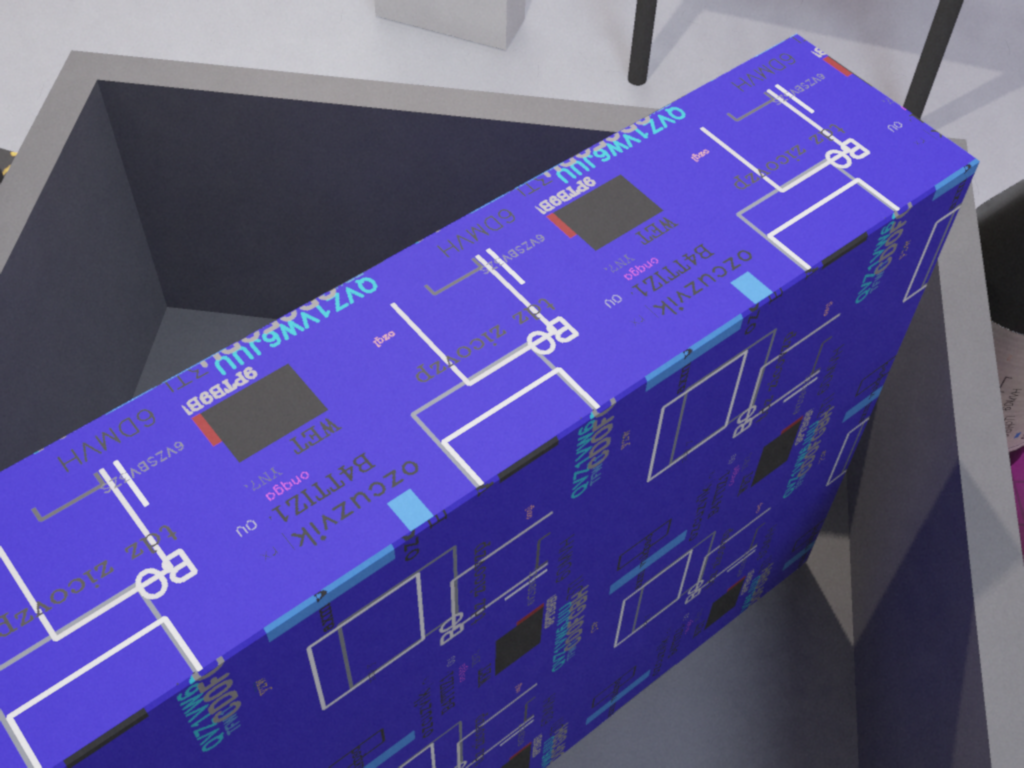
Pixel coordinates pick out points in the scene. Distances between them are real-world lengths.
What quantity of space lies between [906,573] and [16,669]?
0.843 ft

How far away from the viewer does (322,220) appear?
1.501ft

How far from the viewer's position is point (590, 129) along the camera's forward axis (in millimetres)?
407

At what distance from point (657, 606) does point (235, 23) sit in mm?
1674

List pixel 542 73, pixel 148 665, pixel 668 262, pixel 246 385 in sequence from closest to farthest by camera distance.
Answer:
pixel 148 665, pixel 246 385, pixel 668 262, pixel 542 73

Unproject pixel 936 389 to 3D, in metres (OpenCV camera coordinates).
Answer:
(0.123, 0.002, 0.362)

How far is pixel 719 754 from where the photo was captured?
40.3 centimetres

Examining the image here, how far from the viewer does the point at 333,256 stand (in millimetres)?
473

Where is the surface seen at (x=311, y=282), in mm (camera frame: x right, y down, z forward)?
(-78, -39, 486)

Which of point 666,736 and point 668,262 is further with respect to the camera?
point 666,736

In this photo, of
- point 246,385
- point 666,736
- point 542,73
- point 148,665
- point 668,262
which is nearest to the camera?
point 148,665

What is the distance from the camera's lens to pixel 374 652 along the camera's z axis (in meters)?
0.252

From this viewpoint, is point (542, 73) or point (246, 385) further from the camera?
point (542, 73)

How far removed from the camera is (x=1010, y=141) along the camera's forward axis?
5.703 ft

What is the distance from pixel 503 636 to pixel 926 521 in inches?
5.39

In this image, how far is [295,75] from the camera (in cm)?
42.0

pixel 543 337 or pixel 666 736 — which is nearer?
pixel 543 337

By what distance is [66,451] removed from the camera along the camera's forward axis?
237mm

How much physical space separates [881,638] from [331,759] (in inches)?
7.64

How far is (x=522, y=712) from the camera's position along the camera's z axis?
343mm

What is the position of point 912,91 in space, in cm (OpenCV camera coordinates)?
(53.2, -38.9, 166.4)

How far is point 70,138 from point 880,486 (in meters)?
0.287

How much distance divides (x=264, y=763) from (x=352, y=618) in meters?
0.042
